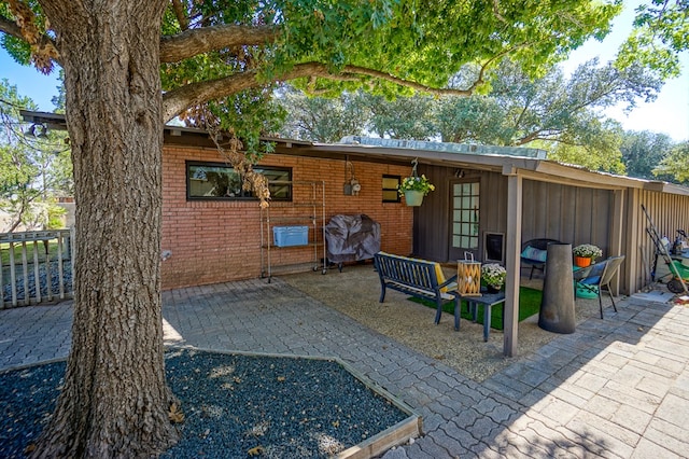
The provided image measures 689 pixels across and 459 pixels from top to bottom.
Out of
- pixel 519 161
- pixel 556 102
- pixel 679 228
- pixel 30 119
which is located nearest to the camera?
pixel 519 161

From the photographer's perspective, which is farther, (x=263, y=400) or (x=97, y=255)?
(x=263, y=400)

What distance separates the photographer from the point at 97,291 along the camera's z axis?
6.35ft

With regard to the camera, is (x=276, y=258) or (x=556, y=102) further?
(x=556, y=102)

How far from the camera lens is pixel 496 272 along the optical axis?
4.09 metres

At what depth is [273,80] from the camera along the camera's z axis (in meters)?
3.96

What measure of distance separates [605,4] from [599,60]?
976 cm

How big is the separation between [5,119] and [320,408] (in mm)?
8667

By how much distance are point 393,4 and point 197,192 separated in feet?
17.0

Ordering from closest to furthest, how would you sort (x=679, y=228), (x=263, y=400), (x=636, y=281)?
1. (x=263, y=400)
2. (x=636, y=281)
3. (x=679, y=228)

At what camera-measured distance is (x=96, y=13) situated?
1866 millimetres

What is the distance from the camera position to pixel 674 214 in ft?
24.7

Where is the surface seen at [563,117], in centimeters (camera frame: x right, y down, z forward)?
(894, -455, 1315)

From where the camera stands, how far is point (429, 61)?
571cm

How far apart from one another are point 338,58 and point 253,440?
3.46 metres

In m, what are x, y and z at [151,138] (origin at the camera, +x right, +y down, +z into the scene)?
(-1.25, -0.59, 2.08)

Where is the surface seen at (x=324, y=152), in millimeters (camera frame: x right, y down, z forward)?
(-487, -1881, 7875)

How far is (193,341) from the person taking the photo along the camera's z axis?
389cm

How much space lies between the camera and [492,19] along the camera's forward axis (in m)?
4.76

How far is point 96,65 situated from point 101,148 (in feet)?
1.57

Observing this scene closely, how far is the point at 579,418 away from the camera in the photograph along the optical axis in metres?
2.45

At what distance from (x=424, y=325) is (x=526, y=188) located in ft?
15.7

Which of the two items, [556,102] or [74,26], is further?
[556,102]
